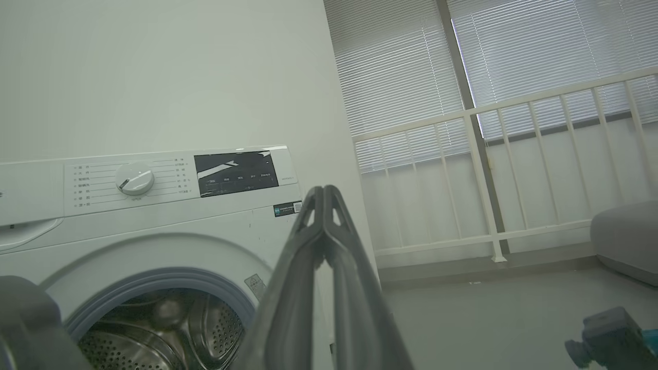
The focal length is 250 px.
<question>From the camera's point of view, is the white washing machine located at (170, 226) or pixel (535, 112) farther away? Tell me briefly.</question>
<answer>The more distant is pixel (535, 112).</answer>
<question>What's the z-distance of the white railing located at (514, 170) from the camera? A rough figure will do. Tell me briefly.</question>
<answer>Estimated at 145 centimetres.</answer>
